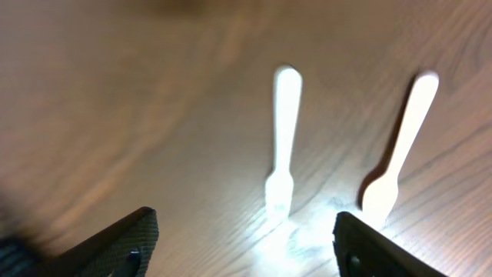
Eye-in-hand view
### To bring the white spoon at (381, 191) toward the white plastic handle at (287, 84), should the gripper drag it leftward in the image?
Yes

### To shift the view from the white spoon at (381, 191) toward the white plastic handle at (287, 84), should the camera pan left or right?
Left

